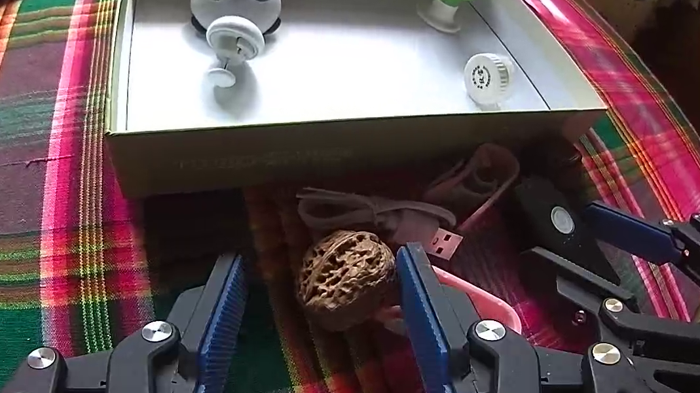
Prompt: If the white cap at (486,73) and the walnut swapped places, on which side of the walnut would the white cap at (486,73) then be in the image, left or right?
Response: left

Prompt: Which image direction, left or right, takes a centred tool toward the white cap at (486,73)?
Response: right

